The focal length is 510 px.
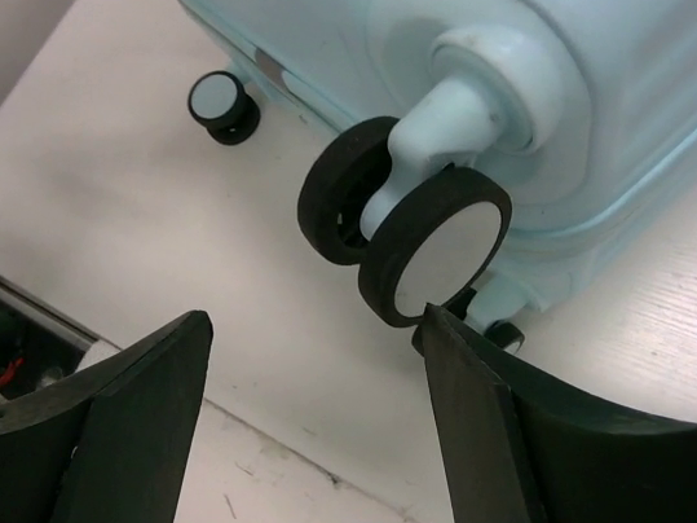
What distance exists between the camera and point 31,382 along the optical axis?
462mm

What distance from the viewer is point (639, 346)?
0.321 m

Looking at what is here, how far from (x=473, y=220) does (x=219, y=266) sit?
1.067ft

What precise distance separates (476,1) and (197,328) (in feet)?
0.389

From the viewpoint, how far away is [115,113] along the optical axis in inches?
22.62

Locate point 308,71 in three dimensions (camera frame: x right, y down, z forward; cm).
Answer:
(-2.2, -10.1, 27.1)

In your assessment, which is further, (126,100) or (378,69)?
(126,100)

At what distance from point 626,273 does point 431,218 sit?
0.816 feet

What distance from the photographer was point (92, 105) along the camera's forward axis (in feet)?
1.955

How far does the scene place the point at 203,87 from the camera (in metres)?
0.464

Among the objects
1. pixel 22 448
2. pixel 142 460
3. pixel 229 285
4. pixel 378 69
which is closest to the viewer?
pixel 22 448

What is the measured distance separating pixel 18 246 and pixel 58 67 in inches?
10.27

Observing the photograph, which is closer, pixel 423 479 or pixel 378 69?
pixel 378 69

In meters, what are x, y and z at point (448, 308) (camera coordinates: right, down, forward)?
(0.059, 0.028, 0.309)

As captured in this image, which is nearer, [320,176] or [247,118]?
[320,176]

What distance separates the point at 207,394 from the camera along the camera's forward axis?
15.91 inches

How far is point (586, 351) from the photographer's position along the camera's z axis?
12.97 inches

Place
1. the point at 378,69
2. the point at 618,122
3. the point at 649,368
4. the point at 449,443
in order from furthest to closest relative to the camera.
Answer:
the point at 649,368, the point at 378,69, the point at 618,122, the point at 449,443

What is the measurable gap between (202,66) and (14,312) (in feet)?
1.061

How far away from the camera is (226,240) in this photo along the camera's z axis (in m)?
0.454

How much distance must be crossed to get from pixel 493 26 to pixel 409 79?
45mm

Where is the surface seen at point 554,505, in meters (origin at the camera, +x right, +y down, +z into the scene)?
(0.025, 0.030, 0.063)

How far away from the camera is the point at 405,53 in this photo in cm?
17.3
